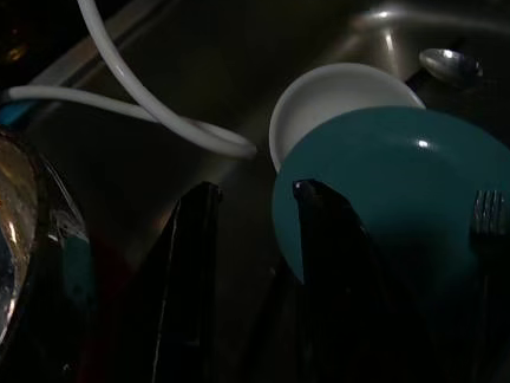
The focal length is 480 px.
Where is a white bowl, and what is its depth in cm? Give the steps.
Position in the image: (332, 90)
Edge pixels: (269, 131), (394, 77)
Size in the image = √((394 - 269)² + (131 - 77)²) = 136 px
Actual size ≈ 13.1 cm
Depth = focal length · actual size / size in the image = 480 · 13.1 / 136 = 46.2 cm
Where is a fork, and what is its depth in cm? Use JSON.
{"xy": [490, 216], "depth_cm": 36.3}
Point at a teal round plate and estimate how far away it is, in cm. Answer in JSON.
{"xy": [411, 167], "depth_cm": 40.8}
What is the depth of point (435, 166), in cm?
40.2
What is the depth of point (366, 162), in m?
0.418
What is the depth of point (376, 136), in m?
0.428
